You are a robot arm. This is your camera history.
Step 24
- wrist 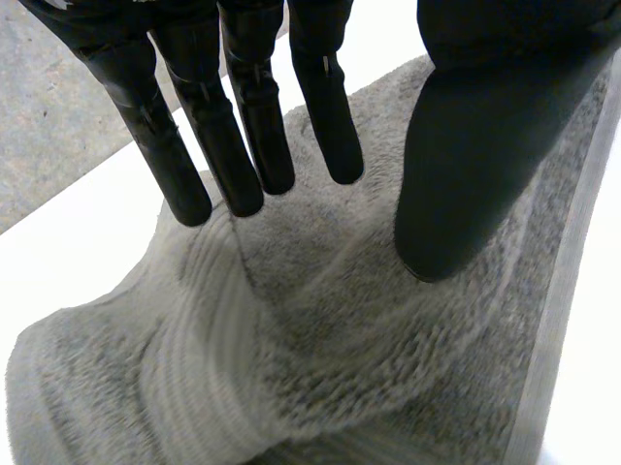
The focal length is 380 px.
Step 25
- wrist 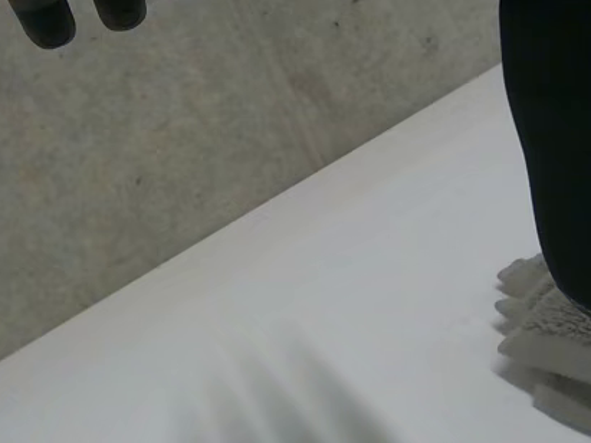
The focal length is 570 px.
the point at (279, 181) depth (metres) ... 0.714
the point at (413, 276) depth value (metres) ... 0.375
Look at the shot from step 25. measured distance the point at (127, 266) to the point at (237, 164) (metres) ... 0.180
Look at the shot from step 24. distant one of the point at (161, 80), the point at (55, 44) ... point at (161, 80)
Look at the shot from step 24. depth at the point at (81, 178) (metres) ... 0.585
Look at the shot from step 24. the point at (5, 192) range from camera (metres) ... 0.561
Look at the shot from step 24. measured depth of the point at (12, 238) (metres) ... 0.515
